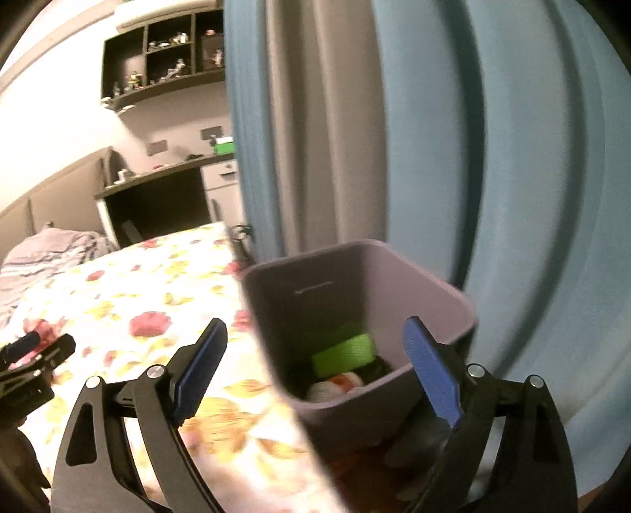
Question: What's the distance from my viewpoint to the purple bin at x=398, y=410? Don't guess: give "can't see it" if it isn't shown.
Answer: I'd say 0.221 m.

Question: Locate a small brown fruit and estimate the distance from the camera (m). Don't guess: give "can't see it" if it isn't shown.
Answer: can't see it

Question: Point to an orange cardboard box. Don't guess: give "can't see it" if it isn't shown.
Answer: can't see it

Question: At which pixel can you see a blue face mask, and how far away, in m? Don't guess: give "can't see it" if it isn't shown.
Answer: can't see it

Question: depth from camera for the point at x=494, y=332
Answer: It's roughly 0.191 m from the lens.

